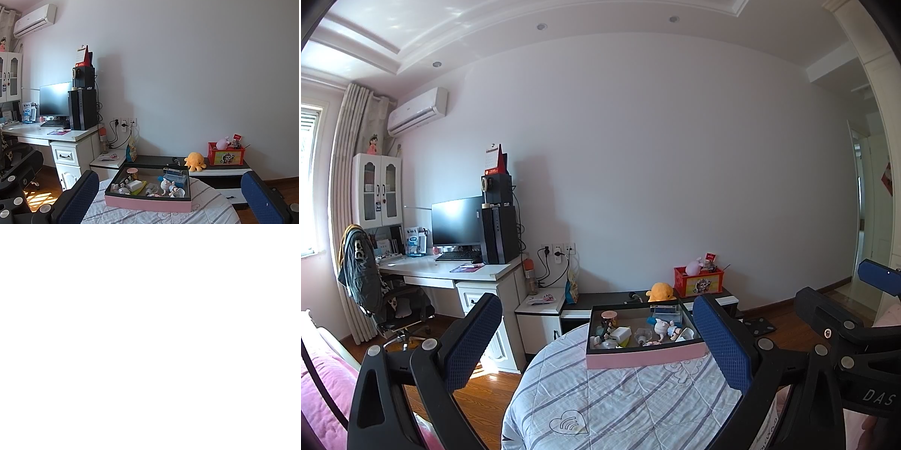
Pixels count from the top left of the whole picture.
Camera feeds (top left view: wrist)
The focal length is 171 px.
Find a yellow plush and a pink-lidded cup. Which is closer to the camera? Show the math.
Yellow plush: pixel (196, 160), depth ≈ 145.3 cm
Pink-lidded cup: pixel (133, 173), depth ≈ 65.3 cm
Depths: 65.3 < 145.3
Closer: pink-lidded cup
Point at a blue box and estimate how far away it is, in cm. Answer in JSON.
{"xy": [177, 179], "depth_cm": 64.5}
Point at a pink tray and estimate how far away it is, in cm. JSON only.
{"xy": [144, 204], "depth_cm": 49.9}
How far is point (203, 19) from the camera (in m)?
1.51
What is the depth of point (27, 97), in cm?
180.3
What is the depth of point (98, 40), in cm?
161.2
